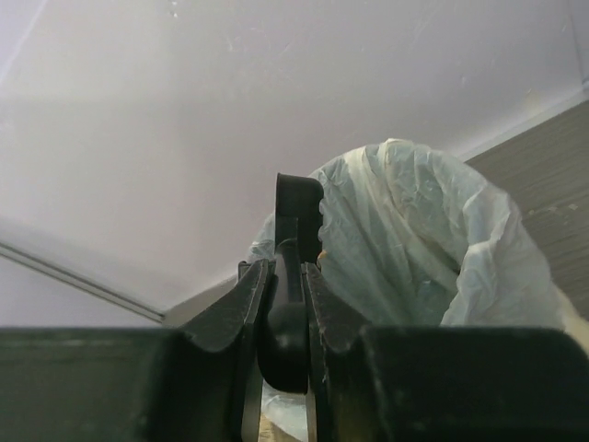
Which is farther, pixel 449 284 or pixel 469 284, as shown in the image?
pixel 449 284

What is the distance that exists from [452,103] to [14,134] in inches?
29.39

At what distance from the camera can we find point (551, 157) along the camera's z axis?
19.75 inches

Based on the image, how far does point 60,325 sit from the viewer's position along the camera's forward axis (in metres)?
0.89

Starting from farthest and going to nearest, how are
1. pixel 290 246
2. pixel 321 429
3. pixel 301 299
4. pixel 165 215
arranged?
1. pixel 165 215
2. pixel 290 246
3. pixel 301 299
4. pixel 321 429

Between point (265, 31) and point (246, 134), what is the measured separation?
0.564ft

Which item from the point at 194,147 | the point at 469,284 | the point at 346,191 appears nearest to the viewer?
the point at 469,284

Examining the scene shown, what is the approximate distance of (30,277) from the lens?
0.88m

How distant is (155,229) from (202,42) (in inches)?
17.53

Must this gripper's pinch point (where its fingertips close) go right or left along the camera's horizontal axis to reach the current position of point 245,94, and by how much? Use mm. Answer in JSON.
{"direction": "left", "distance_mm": 66}

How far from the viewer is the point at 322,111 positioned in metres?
0.58

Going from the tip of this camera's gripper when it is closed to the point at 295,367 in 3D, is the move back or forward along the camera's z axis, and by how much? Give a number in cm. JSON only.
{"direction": "back", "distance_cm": 6.2}

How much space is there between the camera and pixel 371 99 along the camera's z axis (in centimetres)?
55.7

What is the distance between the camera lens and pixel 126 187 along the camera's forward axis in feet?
2.35

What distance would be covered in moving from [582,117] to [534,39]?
0.13m

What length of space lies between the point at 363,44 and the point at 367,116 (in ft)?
0.38

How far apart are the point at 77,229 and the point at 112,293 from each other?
0.845 feet

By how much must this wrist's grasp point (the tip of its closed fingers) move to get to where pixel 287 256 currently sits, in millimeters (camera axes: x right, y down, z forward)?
(1, -4, 6)

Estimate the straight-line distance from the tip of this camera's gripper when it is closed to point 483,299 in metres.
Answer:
0.13

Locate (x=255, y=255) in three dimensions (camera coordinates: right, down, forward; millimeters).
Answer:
(-36, 32, 384)

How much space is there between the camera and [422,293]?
0.44 metres

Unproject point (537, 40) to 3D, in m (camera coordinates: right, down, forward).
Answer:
(0.333, -0.249, 0.481)

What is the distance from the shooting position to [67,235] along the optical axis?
843 mm

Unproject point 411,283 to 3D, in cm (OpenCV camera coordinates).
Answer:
(14.7, 7.0, 43.3)

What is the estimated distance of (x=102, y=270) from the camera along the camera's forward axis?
0.95 m

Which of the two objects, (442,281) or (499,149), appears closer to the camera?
(442,281)

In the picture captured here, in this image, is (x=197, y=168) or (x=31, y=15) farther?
(x=197, y=168)
